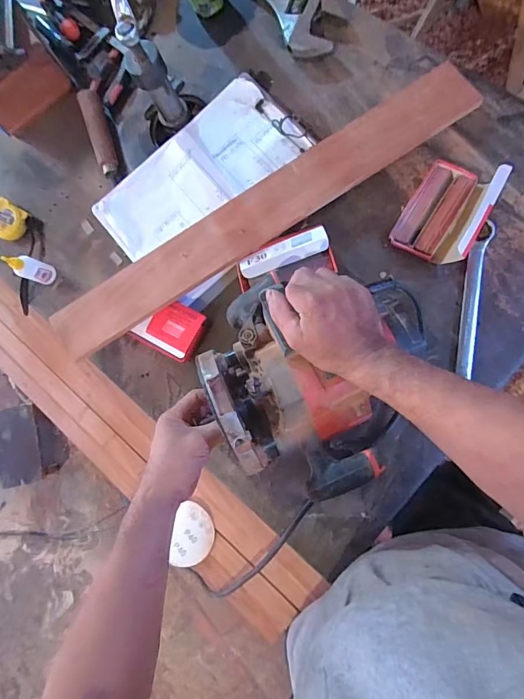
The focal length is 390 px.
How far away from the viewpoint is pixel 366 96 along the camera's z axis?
569 millimetres

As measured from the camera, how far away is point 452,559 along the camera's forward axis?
0.393 meters

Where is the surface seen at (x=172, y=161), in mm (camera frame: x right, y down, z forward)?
(-137, -286, 596)

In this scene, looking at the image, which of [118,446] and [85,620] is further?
[118,446]

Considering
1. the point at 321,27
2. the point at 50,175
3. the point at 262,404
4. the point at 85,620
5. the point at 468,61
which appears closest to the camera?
the point at 85,620

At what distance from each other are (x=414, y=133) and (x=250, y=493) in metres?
0.551

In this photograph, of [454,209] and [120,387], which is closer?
[454,209]

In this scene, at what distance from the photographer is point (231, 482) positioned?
56.7cm

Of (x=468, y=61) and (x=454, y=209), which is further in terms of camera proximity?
(x=468, y=61)

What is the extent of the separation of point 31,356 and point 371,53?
72.4 cm

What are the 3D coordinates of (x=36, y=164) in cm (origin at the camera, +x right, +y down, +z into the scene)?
(-39.5, -32.5, 68.4)

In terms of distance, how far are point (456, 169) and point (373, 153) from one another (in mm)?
112

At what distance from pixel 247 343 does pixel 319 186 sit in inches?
9.95

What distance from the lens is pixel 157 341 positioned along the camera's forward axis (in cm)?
57.4

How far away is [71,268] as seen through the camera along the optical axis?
0.649 meters

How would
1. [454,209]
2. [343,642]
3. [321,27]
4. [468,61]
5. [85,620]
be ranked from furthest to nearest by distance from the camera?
[468,61] > [321,27] > [454,209] > [85,620] > [343,642]

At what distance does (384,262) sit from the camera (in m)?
0.552

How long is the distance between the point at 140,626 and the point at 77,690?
0.211 ft

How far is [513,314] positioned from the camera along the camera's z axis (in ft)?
1.686

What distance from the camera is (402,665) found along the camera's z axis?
24.5 centimetres

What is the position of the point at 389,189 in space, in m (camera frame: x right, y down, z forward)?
(0.182, -0.228, 0.556)

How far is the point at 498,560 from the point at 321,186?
19.49 inches

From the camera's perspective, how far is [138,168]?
2.006 ft
